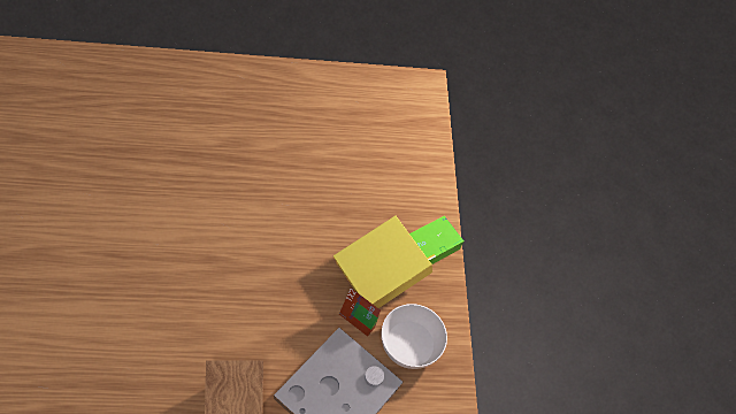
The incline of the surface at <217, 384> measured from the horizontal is 31 degrees.
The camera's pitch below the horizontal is 57 degrees.
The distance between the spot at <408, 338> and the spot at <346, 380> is 12.1 centimetres.
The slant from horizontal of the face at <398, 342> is 0 degrees.
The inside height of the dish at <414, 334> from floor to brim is 3.6 centimetres.
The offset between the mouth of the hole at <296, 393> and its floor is 0.7 centimetres.
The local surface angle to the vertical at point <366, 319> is 15 degrees.
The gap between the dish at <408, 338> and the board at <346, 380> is 1.4 centimetres.
